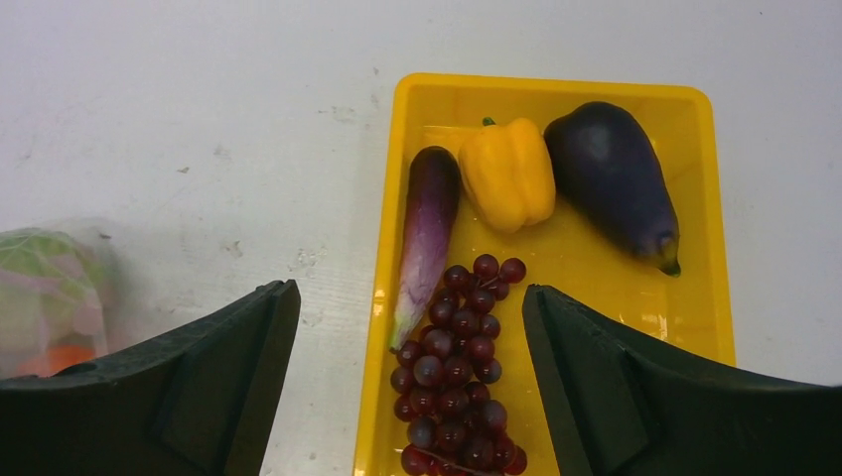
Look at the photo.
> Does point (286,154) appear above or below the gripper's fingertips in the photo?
above
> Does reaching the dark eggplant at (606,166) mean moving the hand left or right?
right
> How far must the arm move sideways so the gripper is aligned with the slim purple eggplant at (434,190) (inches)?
right 0.6
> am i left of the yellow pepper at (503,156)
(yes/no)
yes
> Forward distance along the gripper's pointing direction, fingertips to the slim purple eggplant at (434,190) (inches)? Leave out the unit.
6.4
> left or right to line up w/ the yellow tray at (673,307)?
right
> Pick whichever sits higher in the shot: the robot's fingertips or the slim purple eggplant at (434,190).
the slim purple eggplant at (434,190)
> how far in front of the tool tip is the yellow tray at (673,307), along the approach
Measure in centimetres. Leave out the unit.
9.3
